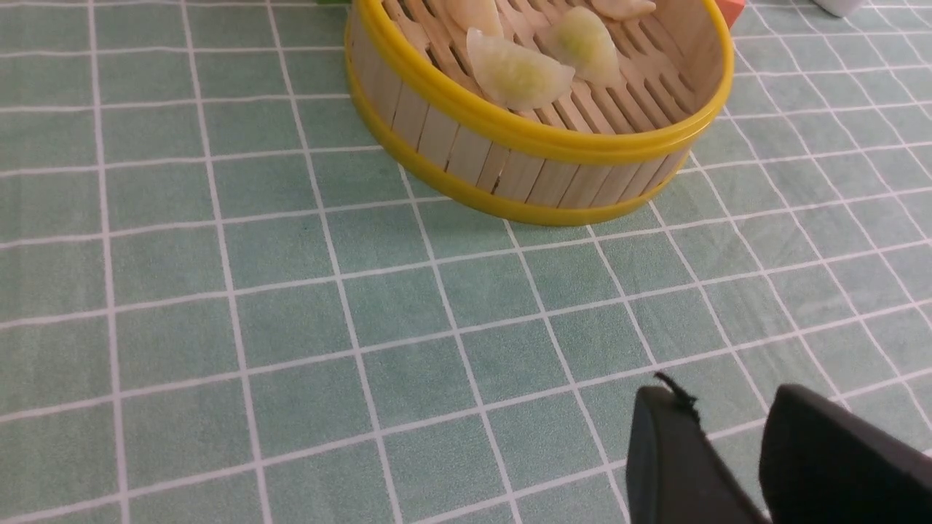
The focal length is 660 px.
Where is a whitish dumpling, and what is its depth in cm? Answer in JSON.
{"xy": [522, 78], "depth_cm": 35.1}
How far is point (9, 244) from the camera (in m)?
0.277
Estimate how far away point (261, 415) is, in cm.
26.7
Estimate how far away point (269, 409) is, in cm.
26.9
